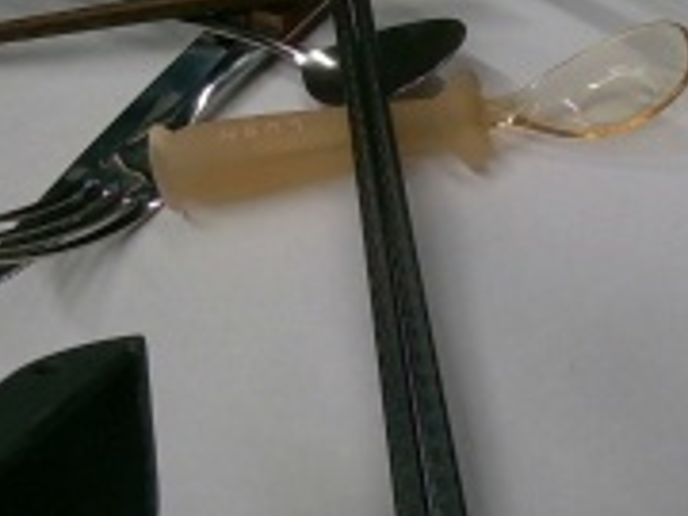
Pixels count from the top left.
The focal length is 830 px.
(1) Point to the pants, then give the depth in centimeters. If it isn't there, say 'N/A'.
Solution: N/A
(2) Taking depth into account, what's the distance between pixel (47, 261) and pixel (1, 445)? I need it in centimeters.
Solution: Estimated: 14.8 cm.
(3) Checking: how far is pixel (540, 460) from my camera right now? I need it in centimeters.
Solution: It's 14.3 cm away.
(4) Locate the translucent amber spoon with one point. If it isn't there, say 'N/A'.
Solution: (418, 128)
